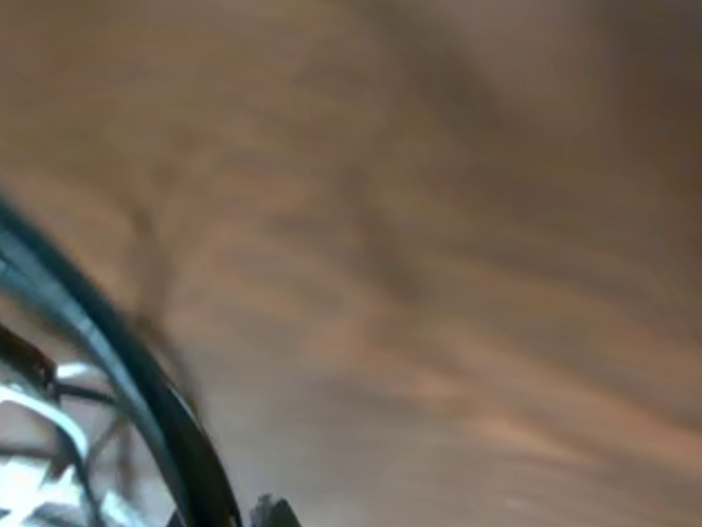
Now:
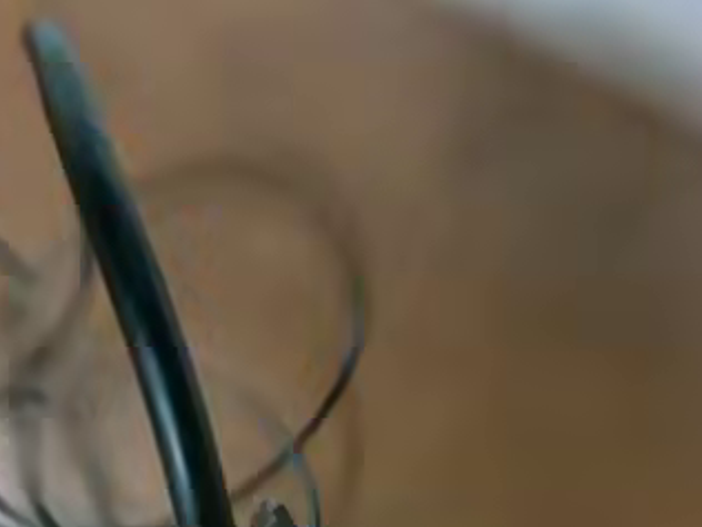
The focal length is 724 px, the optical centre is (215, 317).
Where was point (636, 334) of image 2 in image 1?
out of view
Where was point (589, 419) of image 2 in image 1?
out of view
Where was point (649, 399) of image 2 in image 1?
out of view
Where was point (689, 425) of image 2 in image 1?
out of view
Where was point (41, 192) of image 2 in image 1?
out of view
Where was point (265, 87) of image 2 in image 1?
out of view
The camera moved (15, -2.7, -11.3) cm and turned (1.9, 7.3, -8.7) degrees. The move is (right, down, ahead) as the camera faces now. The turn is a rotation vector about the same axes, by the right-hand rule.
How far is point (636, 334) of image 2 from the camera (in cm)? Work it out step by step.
In image 1: out of view, so can't triangulate
Estimated depth: about 35.8 cm
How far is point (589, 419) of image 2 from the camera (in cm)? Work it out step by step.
In image 1: out of view, so can't triangulate
Estimated depth: about 35.4 cm
